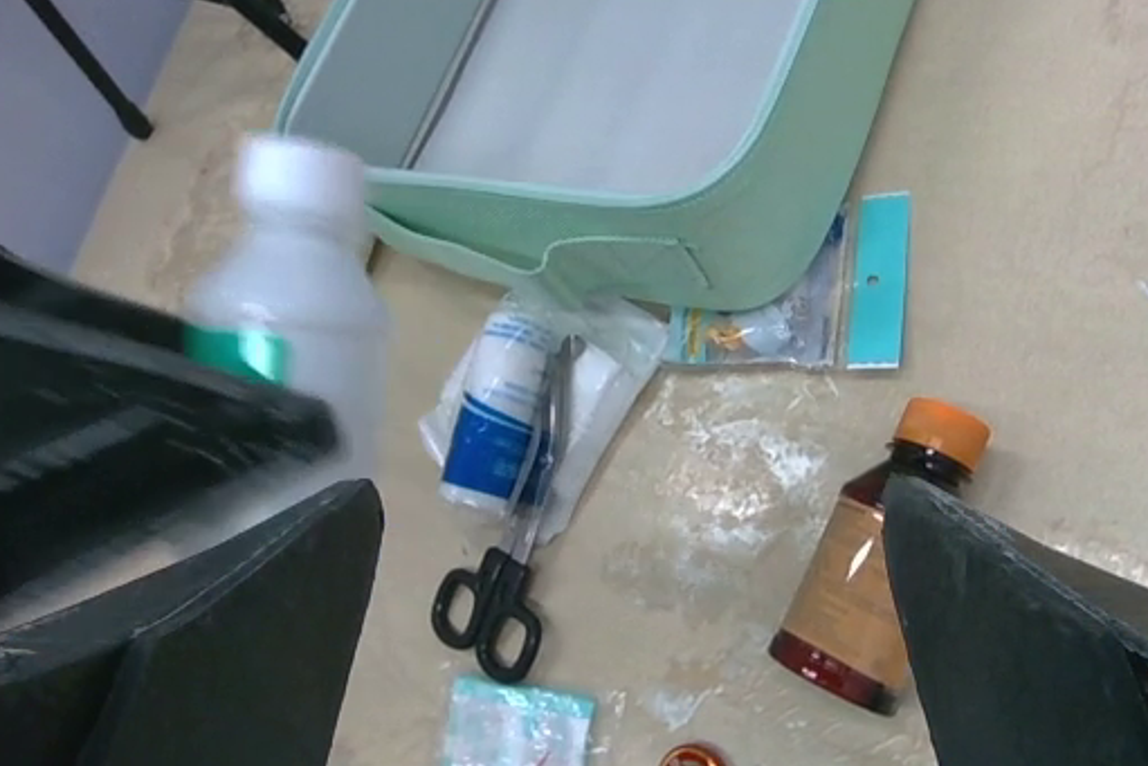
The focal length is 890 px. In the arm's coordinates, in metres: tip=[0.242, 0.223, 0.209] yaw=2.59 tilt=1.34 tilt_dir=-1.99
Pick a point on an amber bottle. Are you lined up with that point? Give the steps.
Amber bottle: pixel (836, 639)
Spot straight below the gripper: (862, 630)
Gap right in the picture ≈ -0.008 m
Gap up in the picture ≈ -0.002 m
Picture right, in the arm's axes = (cos(yaw), sin(yaw)) = (cos(2.59), sin(2.59)) = (-0.852, 0.524)
Picture up, in the arm's axes = (-sin(yaw), cos(yaw)) = (-0.524, -0.852)
Move = gap right × picture right + gap up × picture up = -0.008 × (-0.852, 0.524) + (-0.002) × (-0.524, -0.852) = (0.008, -0.002) m
Goal = tip + move = (0.242, 0.223) + (0.008, -0.002) = (0.250, 0.221) m
Length of the move = √(0.008² + (-0.002)²) = 0.008 m
Lined up (within 0.02 m)? 0.008 < 0.02, so yes
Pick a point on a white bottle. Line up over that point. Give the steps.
White bottle: pixel (293, 284)
Spot straight below the gripper: (862, 630)
Gap right in the picture ≈ -0.077 m
Gap up in the picture ≈ 0.057 m
Picture right, in the arm's axes = (cos(yaw), sin(yaw)) = (cos(2.59), sin(2.59)) = (-0.852, 0.524)
Picture up, in the arm's axes = (-sin(yaw), cos(yaw)) = (-0.524, -0.852)
Move = gap right × picture right + gap up × picture up = -0.077 × (-0.852, 0.524) + 0.057 × (-0.524, -0.852) = (0.036, -0.089) m
Goal = tip + move = (0.242, 0.223) + (0.036, -0.089) = (0.278, 0.134) m
Length of the move = √(0.036² + (-0.089)²) = 0.096 m
Lined up already (within 0.02 m)? 0.096 ≥ 0.02, so no
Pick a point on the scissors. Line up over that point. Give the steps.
Scissors: pixel (497, 587)
Spot straight below the gripper: (862, 630)
Gap right in the picture ≈ -0.161 m
Gap up in the picture ≈ 0.034 m
Picture right, in the arm's axes = (cos(yaw), sin(yaw)) = (cos(2.59), sin(2.59)) = (-0.852, 0.524)
Picture up, in the arm's axes = (-sin(yaw), cos(yaw)) = (-0.524, -0.852)
Move = gap right × picture right + gap up × picture up = -0.161 × (-0.852, 0.524) + 0.034 × (-0.524, -0.852) = (0.119, -0.113) m
Goal = tip + move = (0.242, 0.223) + (0.119, -0.113) = (0.361, 0.110) m
Length of the move = √(0.119² + (-0.113)²) = 0.164 m
Lined up already (within 0.02 m)? 0.164 ≥ 0.02, so no
